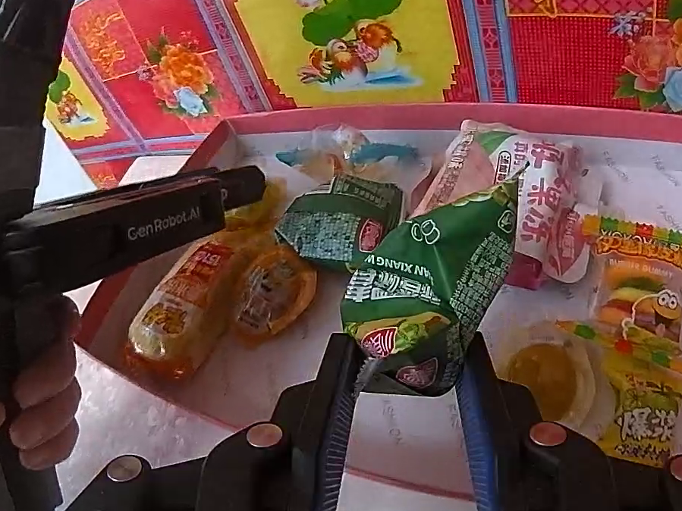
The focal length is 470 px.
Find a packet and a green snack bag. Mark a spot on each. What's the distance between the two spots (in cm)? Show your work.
Packet: pixel (182, 318), depth ~ 18.8 cm
Green snack bag: pixel (418, 297), depth ~ 10.7 cm
Gap across the image ~ 10.7 cm
Depth gap = 18.8 - 10.7 = 8.1 cm
Distance = sqrt(gap across the image**2 + depth gap**2) = sqrt(10.7**2 + 8.1**2) = 13.4 cm
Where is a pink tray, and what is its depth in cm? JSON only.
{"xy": [663, 164], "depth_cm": 20.8}
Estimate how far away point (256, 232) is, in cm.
22.3
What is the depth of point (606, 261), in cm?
16.5
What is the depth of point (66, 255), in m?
0.099
